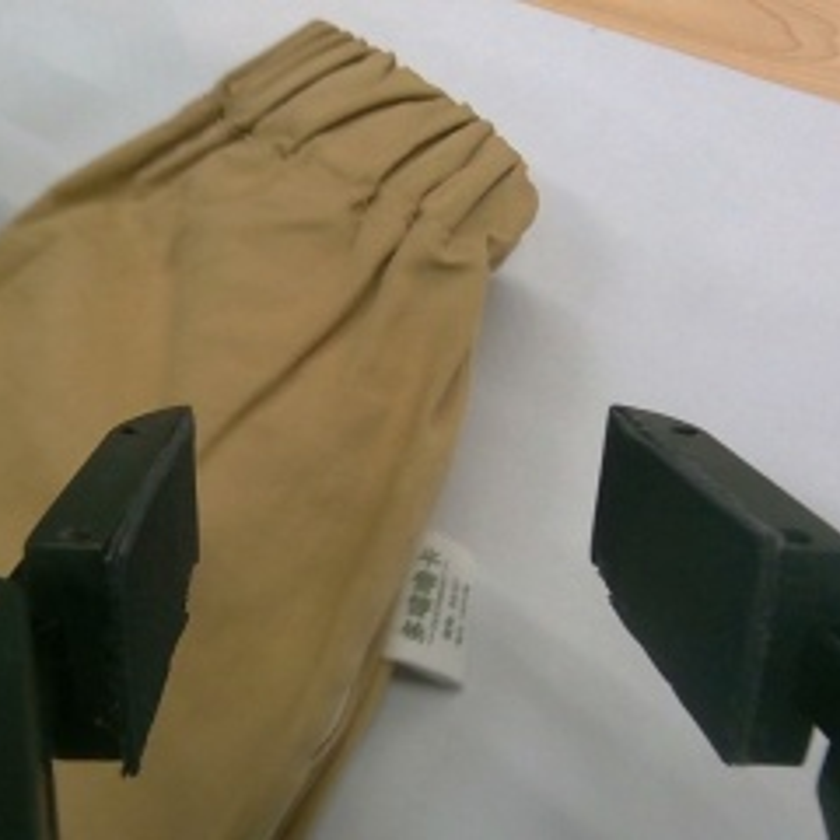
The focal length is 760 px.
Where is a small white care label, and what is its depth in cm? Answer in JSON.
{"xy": [439, 614], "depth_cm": 14.6}
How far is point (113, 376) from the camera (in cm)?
16.5
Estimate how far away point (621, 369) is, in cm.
17.3
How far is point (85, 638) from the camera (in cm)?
6.3
